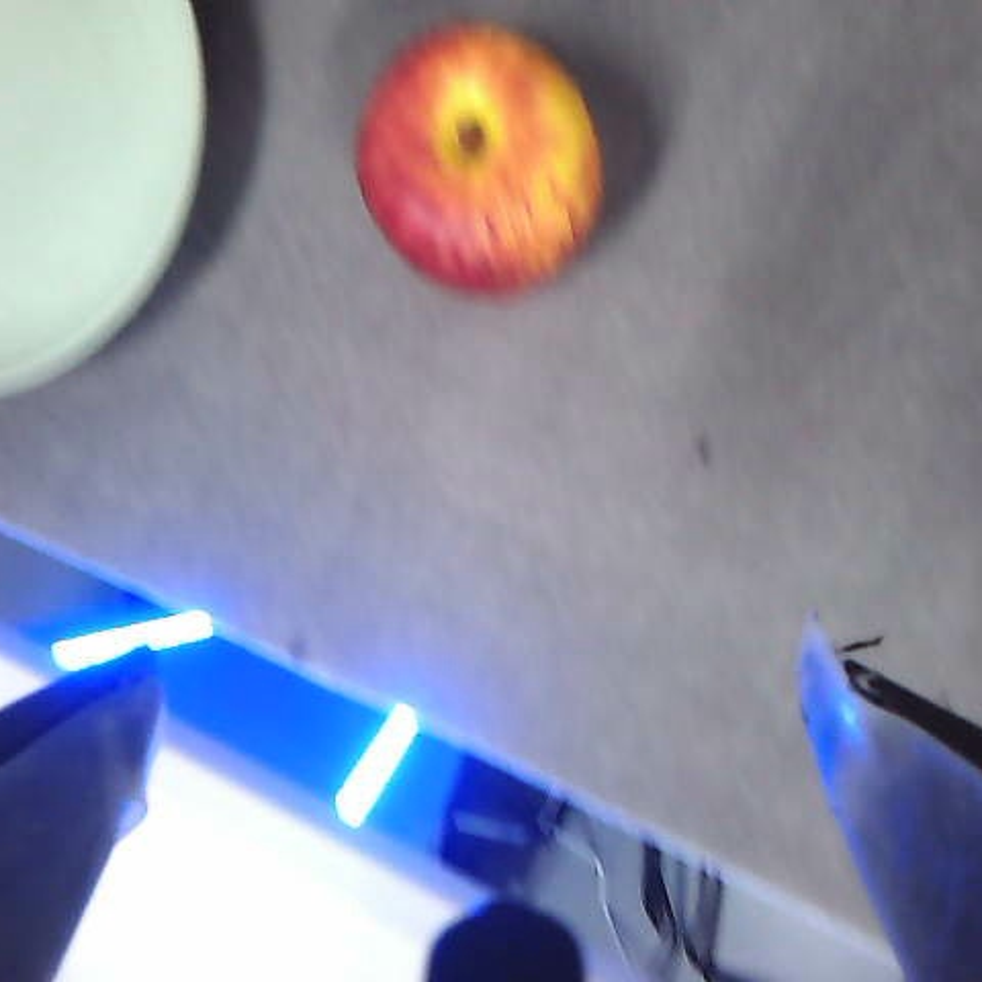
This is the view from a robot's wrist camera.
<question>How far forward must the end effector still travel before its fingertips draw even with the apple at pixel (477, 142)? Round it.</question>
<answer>16 cm.</answer>
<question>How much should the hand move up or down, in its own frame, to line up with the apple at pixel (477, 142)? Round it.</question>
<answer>7 cm up.</answer>
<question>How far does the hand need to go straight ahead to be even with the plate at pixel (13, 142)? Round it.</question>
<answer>25 cm.</answer>
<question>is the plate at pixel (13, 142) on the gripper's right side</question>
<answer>No.</answer>
